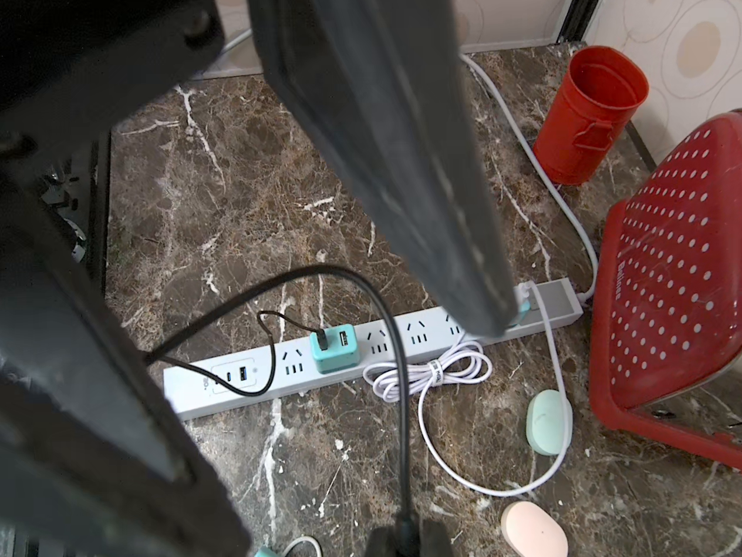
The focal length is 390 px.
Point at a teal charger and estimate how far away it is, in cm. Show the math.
Pixel: (333, 349)
Edges: (312, 354), (357, 343)
Span in the image = sqrt((357 - 312)**2 + (354 - 343)**2) = 46 px
Physical span ~ 4.0 cm
Depth = focal length * physical span / span in the image = 390 * 4.0 / 46 = 33.9 cm
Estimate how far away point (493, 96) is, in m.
0.587
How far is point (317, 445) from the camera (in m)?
0.386
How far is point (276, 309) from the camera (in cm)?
43.4
